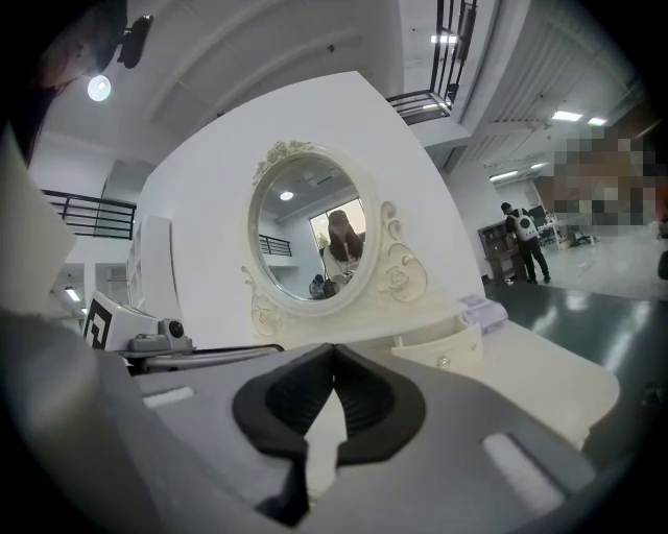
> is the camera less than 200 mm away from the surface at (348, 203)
no
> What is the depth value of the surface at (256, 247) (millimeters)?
618 mm
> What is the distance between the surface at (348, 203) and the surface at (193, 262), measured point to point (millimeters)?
985 mm
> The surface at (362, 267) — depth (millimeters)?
464 mm
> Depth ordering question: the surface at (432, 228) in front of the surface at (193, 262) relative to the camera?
yes
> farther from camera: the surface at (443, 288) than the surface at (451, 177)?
no
